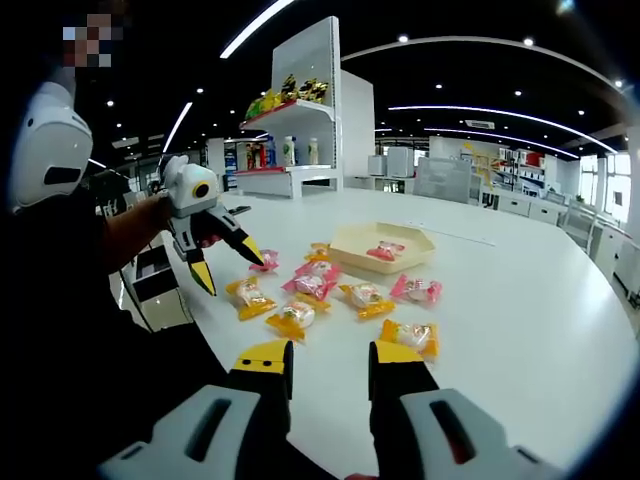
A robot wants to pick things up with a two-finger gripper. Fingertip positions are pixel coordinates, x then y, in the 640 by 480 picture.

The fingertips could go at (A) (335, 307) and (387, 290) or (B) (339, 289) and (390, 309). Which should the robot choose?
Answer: A

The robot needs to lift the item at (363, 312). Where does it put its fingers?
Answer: [[346, 306], [382, 294]]

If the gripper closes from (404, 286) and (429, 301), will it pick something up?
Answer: No

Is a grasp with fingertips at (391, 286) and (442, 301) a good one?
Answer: Yes

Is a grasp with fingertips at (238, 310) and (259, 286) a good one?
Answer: No

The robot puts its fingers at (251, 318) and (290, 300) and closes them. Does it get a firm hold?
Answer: No

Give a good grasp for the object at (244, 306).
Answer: [[231, 305], [268, 291]]

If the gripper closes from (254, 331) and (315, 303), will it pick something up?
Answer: No

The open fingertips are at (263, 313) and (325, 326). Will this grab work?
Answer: Yes

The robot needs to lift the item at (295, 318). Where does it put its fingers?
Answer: [[259, 313], [326, 330]]

